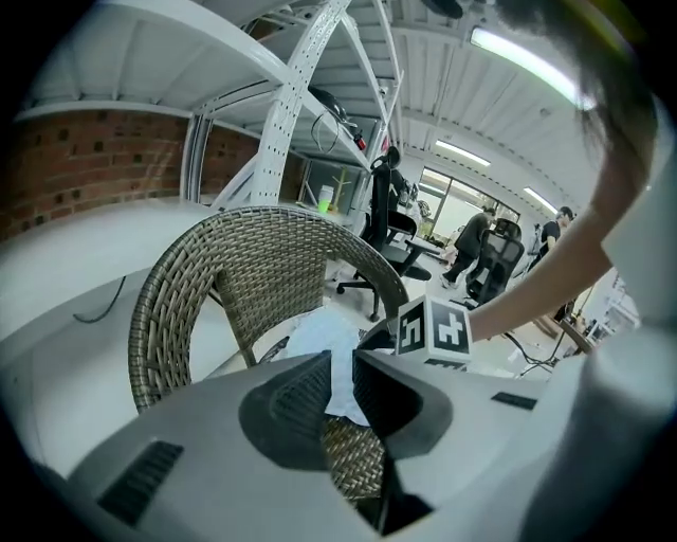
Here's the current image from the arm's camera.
The distance from the camera to pixel (304, 239) is 366 mm.
The distance from the camera to pixel (426, 198) is 4183 mm.
The distance from the camera to pixel (463, 235) is 1959 mm.
